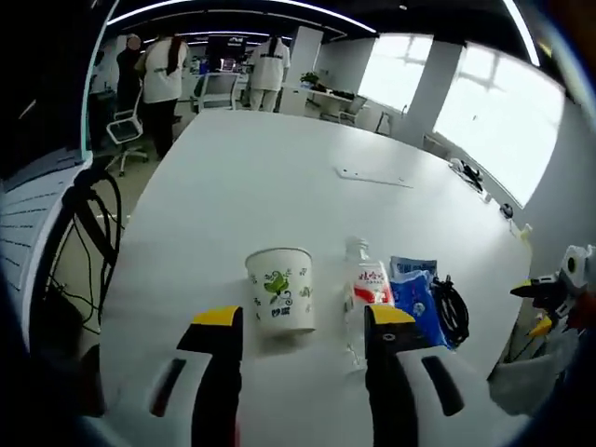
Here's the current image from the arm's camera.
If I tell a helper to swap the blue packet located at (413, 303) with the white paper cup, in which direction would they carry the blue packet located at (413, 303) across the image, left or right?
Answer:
left
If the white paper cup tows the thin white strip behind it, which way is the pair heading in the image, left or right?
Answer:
left
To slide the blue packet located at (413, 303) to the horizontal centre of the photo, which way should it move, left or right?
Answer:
left
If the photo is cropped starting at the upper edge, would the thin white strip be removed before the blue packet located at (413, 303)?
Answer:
yes
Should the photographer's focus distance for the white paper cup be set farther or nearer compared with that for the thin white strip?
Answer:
nearer
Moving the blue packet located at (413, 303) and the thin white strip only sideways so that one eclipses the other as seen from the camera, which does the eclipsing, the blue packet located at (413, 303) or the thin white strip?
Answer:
the blue packet
